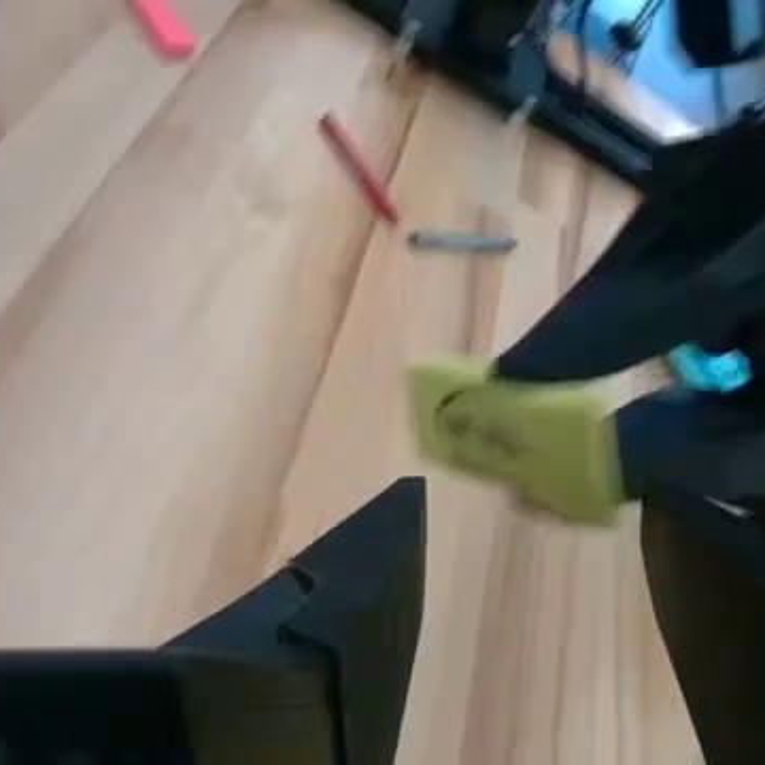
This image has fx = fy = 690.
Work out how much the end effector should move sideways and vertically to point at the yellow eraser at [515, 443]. 0.5 centimeters left and 0.7 centimeters up.
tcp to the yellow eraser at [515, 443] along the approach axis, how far 0.7 centimeters.
